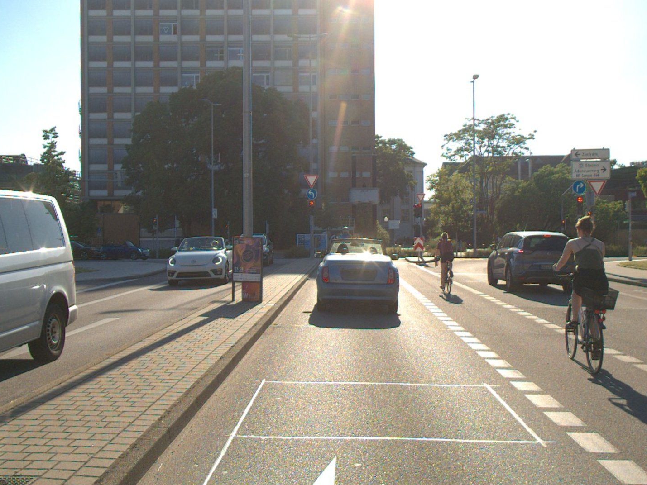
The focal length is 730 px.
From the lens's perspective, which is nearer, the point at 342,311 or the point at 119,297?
the point at 342,311

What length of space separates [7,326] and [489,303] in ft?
37.7

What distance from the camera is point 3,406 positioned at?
5.94 meters

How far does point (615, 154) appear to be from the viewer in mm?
32601

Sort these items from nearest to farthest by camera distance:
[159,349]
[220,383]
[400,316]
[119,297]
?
[220,383] → [159,349] → [400,316] → [119,297]

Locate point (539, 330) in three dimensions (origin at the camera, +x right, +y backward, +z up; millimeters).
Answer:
(3536, -11936, -1378)

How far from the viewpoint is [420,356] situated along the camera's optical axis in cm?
925

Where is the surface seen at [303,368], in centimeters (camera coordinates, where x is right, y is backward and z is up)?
(-23, -841, -138)

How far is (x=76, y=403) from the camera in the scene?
5931mm

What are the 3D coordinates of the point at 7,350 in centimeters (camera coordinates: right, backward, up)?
(-322, -748, -105)

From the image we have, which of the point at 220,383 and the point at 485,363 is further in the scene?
the point at 485,363

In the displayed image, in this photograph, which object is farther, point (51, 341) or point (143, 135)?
point (143, 135)

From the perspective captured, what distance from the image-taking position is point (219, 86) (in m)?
79.5

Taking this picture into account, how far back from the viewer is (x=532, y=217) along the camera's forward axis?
2743 inches

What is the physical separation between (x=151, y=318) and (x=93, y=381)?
20.8 feet

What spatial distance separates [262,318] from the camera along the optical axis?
468 inches

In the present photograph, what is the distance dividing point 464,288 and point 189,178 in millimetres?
61705

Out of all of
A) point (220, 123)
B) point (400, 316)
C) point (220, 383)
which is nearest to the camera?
point (220, 383)

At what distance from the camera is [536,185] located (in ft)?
232

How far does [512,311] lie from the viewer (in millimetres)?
15120

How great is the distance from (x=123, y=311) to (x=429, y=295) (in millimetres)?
7553

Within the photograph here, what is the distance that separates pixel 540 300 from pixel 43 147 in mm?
23122

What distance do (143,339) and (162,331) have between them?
0.80m
